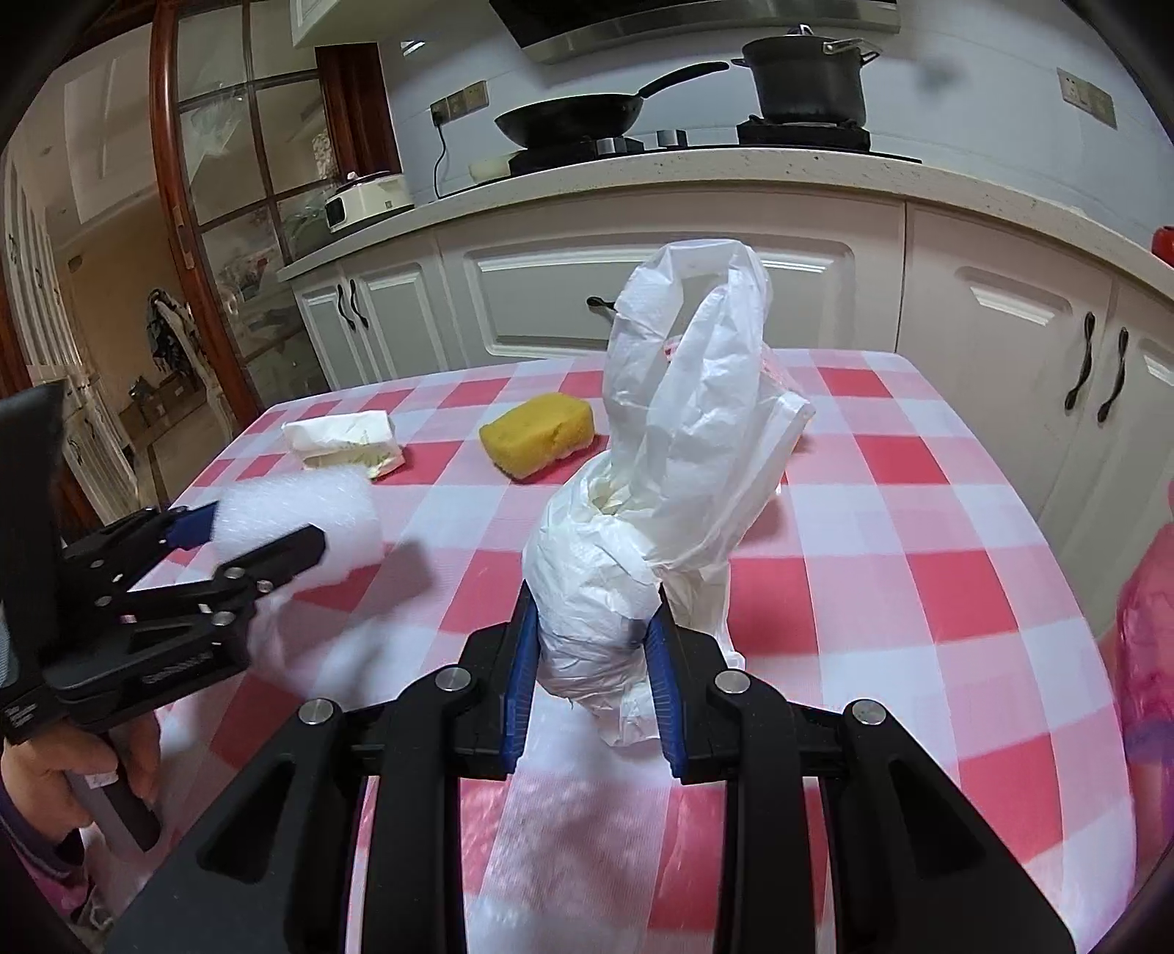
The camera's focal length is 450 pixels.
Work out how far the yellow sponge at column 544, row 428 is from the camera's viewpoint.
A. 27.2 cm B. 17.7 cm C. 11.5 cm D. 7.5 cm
A. 27.2 cm
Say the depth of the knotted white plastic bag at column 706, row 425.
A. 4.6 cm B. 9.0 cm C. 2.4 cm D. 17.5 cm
B. 9.0 cm
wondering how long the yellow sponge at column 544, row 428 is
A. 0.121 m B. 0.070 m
B. 0.070 m
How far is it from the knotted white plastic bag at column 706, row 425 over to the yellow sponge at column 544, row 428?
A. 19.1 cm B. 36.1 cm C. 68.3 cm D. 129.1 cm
A. 19.1 cm
